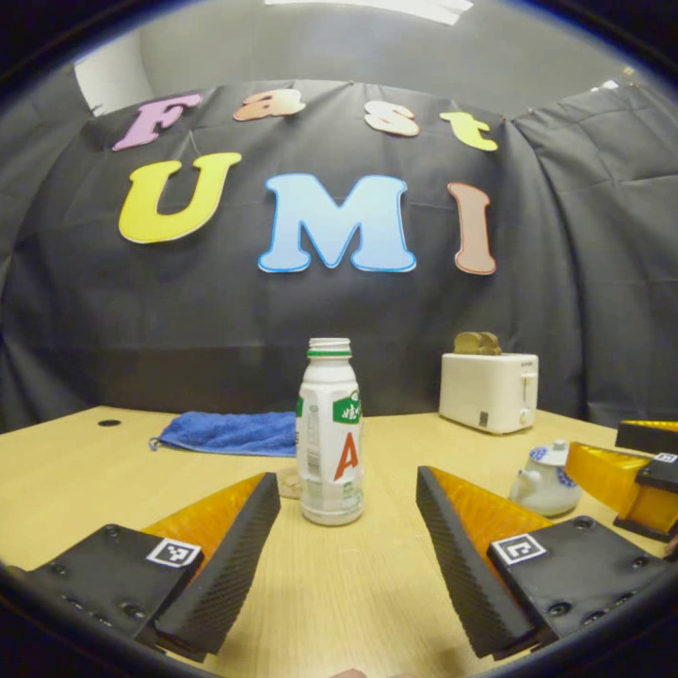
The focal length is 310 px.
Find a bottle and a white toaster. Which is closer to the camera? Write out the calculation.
Bottle: at (330, 469), depth: about 25.6 cm
White toaster: at (489, 382), depth: about 54.6 cm
Compare the depths: 25.6 < 54.6
Closer to the camera: bottle
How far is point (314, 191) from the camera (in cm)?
63.0
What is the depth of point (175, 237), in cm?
60.0
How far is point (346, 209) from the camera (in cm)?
64.5
